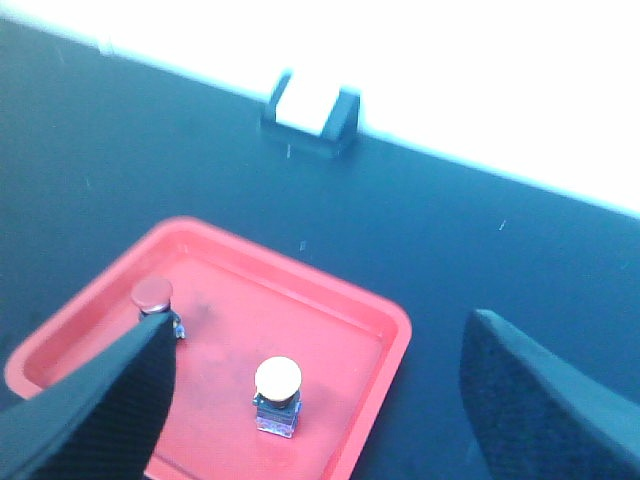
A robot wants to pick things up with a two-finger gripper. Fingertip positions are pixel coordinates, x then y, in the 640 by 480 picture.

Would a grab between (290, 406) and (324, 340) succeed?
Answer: No

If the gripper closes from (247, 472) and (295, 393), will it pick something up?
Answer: No

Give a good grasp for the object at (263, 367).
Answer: [[243, 397], [311, 395]]

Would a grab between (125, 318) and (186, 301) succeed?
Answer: Yes

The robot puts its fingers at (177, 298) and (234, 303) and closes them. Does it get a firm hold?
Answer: No

